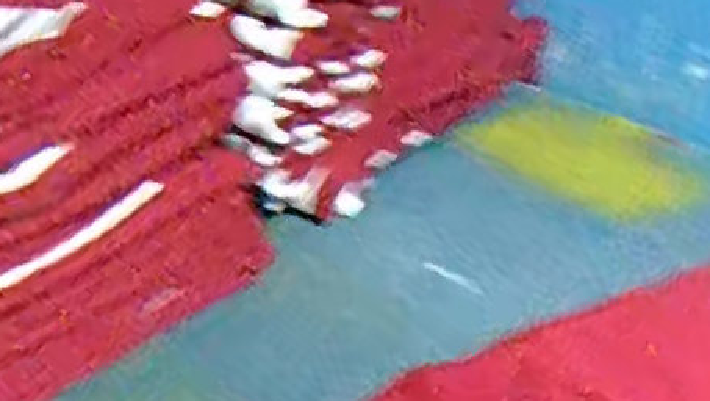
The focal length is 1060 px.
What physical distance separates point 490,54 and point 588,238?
163 mm

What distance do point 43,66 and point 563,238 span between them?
42.6 centimetres

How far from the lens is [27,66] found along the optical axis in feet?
1.980

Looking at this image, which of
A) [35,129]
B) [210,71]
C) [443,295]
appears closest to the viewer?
[35,129]

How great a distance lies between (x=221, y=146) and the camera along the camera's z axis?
71.2cm

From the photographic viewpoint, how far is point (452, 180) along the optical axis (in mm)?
847

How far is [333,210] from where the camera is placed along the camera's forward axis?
32.02 inches

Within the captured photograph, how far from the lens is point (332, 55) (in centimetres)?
76.0

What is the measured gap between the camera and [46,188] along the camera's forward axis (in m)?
0.625

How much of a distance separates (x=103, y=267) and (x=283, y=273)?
0.462 feet

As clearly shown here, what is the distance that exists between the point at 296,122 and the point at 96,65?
16.6 cm

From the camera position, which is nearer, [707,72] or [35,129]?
[35,129]

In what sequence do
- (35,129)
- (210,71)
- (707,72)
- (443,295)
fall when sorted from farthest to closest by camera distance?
1. (707,72)
2. (443,295)
3. (210,71)
4. (35,129)

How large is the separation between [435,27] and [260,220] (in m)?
0.203

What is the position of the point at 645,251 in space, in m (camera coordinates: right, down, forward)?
(0.219, 0.038, 0.830)

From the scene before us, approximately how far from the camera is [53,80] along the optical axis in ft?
2.026

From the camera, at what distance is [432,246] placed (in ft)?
2.710

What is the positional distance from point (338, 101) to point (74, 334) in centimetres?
25.1

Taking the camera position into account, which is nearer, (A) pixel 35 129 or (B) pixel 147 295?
(A) pixel 35 129

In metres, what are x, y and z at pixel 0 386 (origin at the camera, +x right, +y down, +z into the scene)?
(-0.217, 0.113, 0.642)

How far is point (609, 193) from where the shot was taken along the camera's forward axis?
84.4 centimetres

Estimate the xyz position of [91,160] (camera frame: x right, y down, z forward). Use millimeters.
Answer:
(-162, -24, 642)

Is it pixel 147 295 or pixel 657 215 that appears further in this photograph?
pixel 657 215
